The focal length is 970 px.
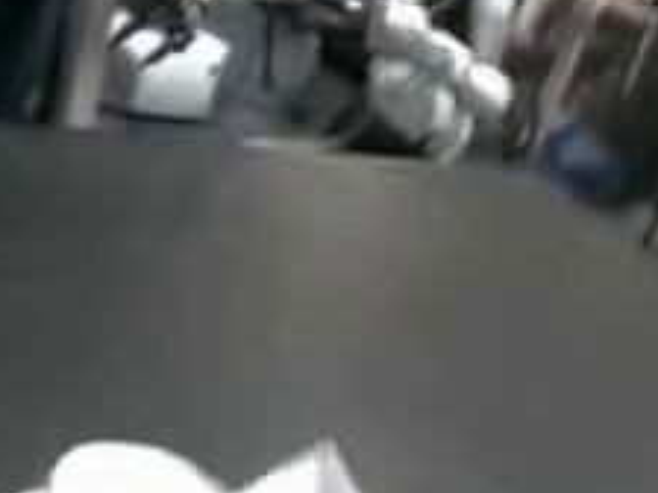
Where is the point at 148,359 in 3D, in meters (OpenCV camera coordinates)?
(-0.074, 0.048, 0.412)

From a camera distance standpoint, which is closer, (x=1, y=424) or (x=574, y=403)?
(x=1, y=424)

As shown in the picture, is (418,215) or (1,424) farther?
(418,215)

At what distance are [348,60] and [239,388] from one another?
1693 millimetres

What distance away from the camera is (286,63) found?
382.5 centimetres

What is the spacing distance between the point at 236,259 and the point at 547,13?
12.278 feet

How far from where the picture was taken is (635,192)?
12.577ft

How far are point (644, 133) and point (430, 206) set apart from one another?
3318mm

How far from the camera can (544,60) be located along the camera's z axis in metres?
4.063

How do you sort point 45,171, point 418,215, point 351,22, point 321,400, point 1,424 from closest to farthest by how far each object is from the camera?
point 1,424 < point 321,400 < point 45,171 < point 418,215 < point 351,22

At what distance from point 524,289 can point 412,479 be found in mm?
248

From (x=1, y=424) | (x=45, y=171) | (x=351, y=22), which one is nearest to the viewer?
(x=1, y=424)

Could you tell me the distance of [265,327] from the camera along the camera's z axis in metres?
0.464

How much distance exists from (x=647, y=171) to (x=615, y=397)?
3.467m

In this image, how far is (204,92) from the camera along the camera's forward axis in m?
2.992

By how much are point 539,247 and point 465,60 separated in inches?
44.77

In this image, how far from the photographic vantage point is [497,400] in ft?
1.547

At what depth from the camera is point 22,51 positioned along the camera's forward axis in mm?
1021

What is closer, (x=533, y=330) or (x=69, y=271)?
(x=69, y=271)

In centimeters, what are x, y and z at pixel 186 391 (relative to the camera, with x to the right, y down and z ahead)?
(-5.7, 6.0, 39.9)

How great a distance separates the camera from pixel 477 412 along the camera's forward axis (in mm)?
454

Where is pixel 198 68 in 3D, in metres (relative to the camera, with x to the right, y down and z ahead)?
(-0.368, -0.507, 2.960)

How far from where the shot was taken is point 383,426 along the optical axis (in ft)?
1.374
